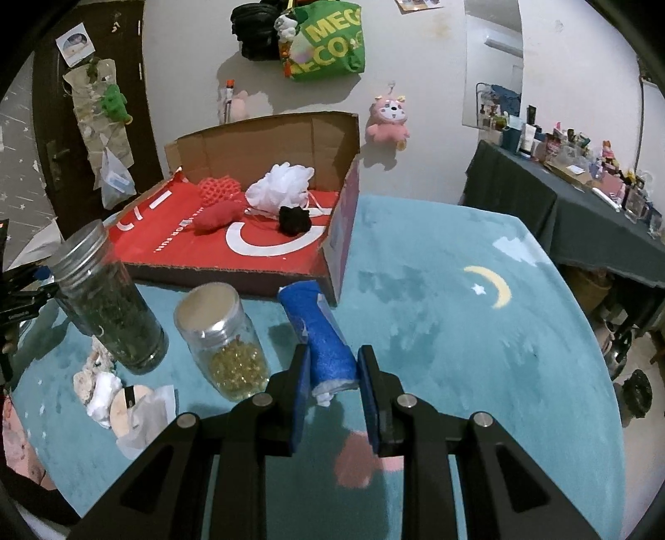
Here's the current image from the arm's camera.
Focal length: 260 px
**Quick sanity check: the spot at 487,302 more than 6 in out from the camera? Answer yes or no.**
yes

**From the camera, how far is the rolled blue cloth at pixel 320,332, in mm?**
122 mm

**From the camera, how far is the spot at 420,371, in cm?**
17.5 cm

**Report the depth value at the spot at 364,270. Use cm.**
26.2 cm

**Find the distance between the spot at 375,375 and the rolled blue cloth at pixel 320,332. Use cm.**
4.2 cm

